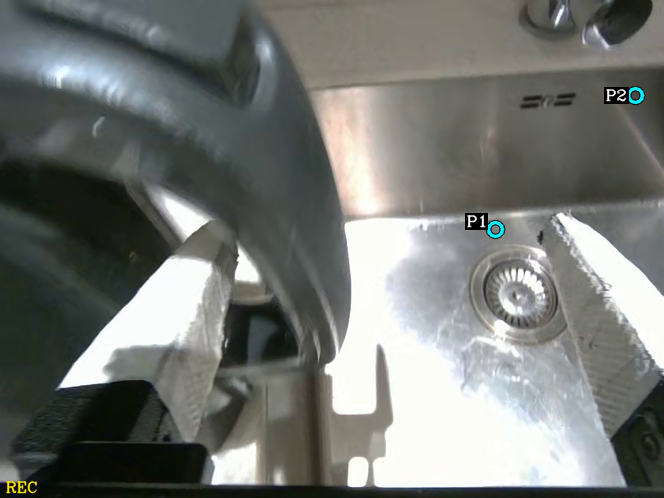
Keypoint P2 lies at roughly 0.38 meters from the camera.
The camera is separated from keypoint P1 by 0.52 meters.
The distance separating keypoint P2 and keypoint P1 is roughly 0.19 meters.
